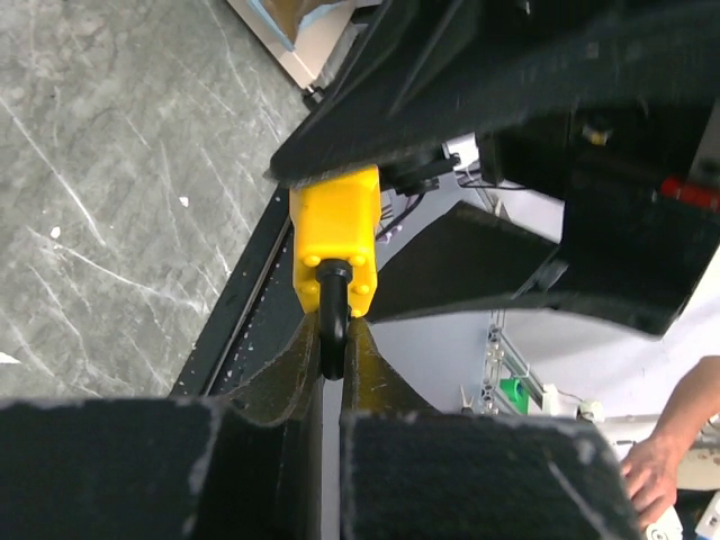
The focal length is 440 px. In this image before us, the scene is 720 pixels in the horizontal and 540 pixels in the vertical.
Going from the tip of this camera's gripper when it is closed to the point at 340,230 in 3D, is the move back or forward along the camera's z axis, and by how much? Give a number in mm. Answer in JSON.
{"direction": "back", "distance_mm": 27}

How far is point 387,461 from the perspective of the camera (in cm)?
3.2

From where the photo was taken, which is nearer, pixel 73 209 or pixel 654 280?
pixel 654 280

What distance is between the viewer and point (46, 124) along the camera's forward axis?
1.018ft

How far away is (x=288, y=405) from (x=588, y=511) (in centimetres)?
5.4

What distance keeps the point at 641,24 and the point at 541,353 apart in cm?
167.6

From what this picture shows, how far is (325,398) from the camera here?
8.4 centimetres

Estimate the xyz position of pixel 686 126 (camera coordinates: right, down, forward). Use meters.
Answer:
(0.101, -0.045, 0.133)

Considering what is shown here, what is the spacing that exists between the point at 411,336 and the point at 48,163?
474mm

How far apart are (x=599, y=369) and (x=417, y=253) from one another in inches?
66.10

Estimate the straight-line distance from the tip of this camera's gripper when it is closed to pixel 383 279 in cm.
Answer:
4.8

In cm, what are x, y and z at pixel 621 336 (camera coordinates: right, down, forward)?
(85.8, 20.9, 142.5)

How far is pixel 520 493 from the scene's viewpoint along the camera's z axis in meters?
0.031

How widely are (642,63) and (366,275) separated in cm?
8.3

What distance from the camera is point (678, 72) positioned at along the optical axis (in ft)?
0.303

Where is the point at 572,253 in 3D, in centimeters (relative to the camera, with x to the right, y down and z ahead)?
(8.6, -0.8, 17.7)

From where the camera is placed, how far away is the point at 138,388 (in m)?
0.333

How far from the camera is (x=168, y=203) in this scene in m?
0.375

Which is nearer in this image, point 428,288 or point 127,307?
point 428,288

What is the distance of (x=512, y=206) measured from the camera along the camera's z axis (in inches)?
41.63

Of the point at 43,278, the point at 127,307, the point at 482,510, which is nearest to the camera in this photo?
the point at 482,510

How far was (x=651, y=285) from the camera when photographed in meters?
0.161

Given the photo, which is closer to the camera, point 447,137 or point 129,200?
point 447,137

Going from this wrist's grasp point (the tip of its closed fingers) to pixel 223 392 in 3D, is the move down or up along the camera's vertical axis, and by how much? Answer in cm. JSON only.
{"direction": "down", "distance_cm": 8.8}

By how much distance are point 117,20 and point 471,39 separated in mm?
365

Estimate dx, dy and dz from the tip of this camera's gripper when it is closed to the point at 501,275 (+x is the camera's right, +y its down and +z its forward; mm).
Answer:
(64, -17, 29)

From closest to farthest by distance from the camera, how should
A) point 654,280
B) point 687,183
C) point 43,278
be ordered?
point 687,183, point 654,280, point 43,278
